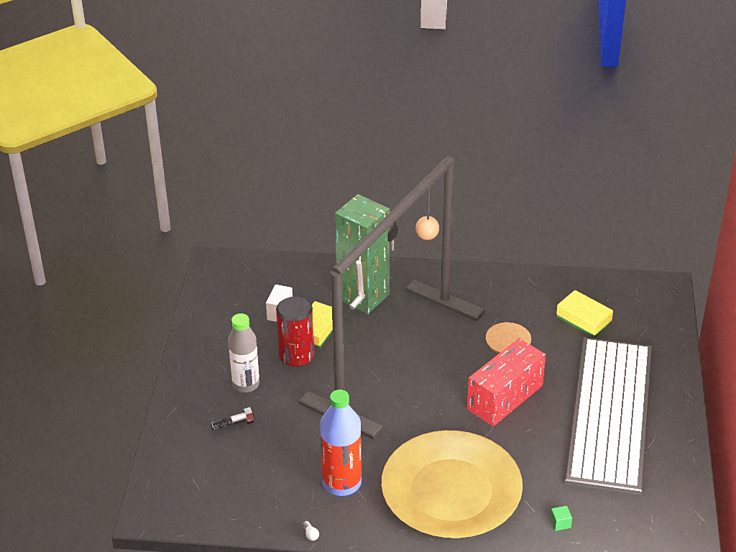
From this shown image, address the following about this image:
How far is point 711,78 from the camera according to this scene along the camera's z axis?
466.4 cm

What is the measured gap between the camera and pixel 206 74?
4.70 metres

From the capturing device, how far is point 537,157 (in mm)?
4364

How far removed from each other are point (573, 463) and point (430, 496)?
254mm

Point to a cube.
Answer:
(560,518)

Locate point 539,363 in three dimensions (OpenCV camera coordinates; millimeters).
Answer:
(306, 156, 2661)

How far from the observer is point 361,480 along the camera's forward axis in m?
2.54

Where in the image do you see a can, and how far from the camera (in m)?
(295,330), 2.694 m

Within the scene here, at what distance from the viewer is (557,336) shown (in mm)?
2814

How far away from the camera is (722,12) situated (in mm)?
4957

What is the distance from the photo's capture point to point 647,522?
2.48 m

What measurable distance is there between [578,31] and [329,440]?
2.76 metres

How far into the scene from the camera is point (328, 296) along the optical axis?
2904 millimetres

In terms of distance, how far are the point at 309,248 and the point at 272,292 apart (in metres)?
1.22

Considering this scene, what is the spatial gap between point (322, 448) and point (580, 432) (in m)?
0.47

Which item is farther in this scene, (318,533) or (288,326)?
(288,326)

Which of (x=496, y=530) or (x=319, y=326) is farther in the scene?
(x=319, y=326)

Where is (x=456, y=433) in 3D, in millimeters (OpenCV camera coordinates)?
(153, 275, 2601)
